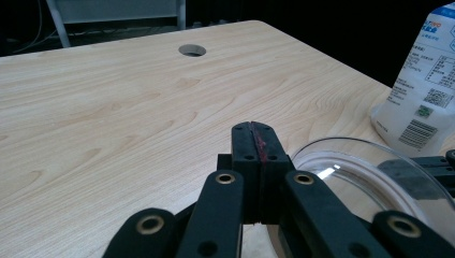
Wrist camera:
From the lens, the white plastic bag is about 263 mm away.
